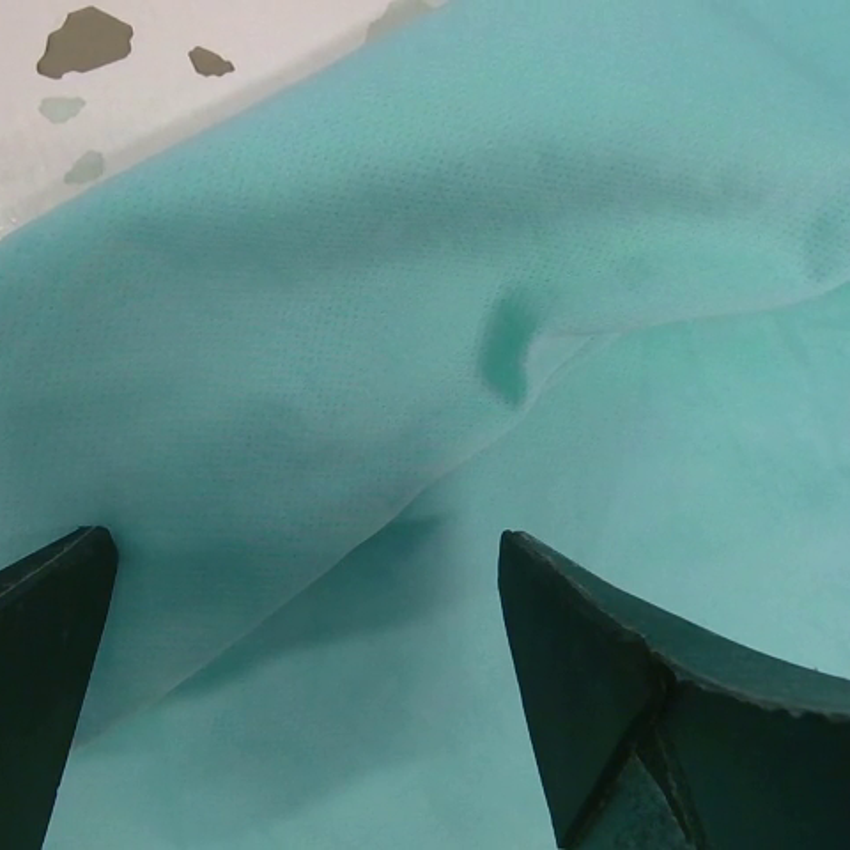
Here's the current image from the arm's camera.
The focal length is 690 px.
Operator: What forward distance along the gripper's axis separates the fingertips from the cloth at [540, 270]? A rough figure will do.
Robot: 5cm ahead.
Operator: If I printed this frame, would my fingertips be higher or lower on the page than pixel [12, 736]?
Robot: In the frame, the fingertips appear higher than pixel [12, 736].
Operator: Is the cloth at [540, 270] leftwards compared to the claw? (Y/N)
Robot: N.
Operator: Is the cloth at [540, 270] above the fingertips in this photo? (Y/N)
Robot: Y.
